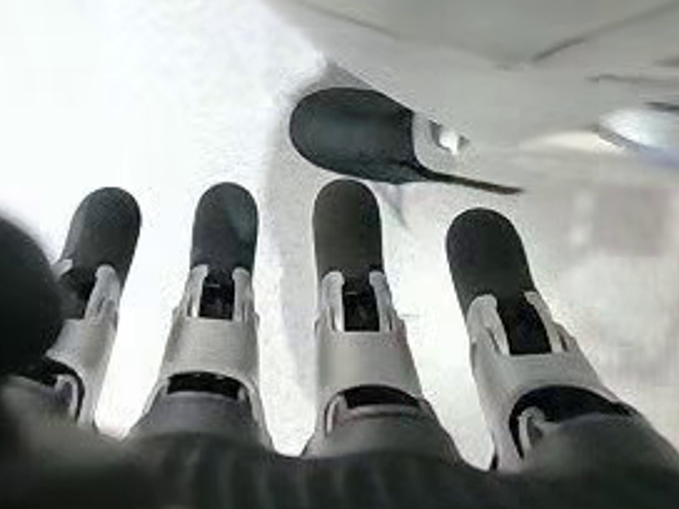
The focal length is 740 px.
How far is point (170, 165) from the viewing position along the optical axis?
1.965 ft

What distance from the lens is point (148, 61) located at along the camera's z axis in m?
0.595

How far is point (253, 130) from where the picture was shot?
59.9 cm

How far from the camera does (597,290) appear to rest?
1.953 feet

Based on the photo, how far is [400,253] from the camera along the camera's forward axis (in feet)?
1.944

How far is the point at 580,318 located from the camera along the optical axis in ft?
1.957
